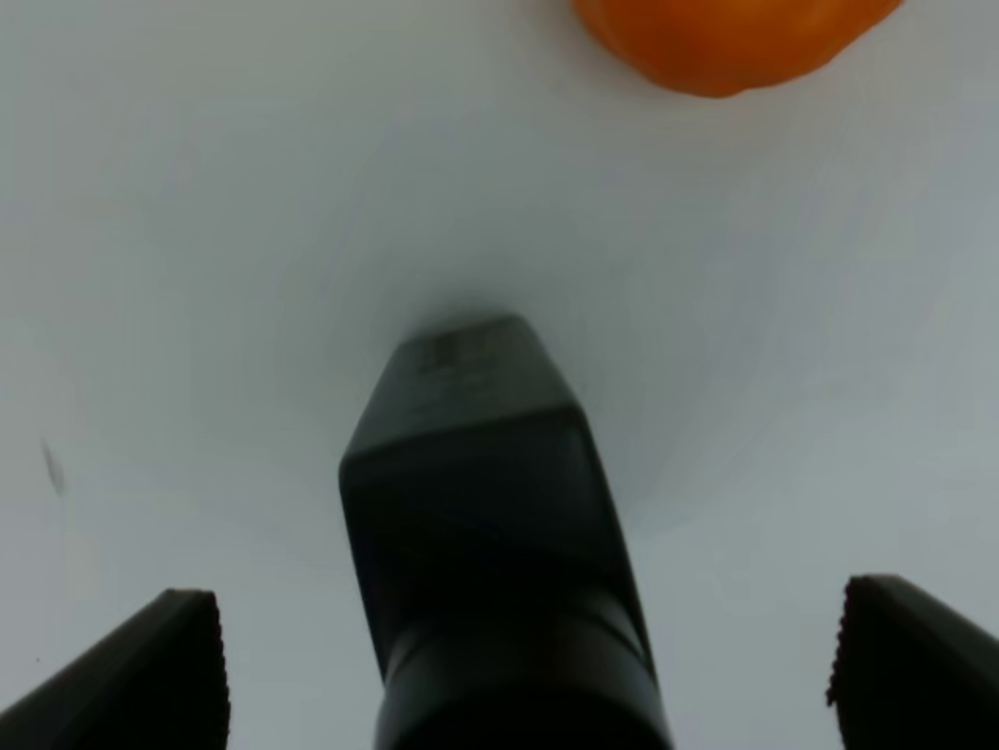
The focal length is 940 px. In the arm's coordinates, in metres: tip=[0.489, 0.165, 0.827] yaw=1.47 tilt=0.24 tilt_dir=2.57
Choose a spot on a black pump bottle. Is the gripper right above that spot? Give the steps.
Black pump bottle: pixel (492, 530)
Spot straight below the gripper: (533, 611)
Error right in the picture ≈ -0.005 m
Error up in the picture ≈ 0.014 m
Picture right, in the arm's axes = (cos(yaw), sin(yaw)) = (cos(1.47), sin(1.47)) = (0.101, 0.995)
Picture up, in the arm's axes = (-sin(yaw), cos(yaw)) = (-0.995, 0.101)
Move = error right * picture right + error up * picture up = -0.005 * (0.101, 0.995) + 0.014 * (-0.995, 0.101) = (-0.014, -0.004) m
New position = tip + move = (0.489, 0.165) + (-0.014, -0.004) = (0.475, 0.161) m
Length of the move = sqrt((-0.014)^2 + (-0.004)^2) = 0.015 m
Lined up (within 0.02 m)? 0.015 < 0.02, so yes
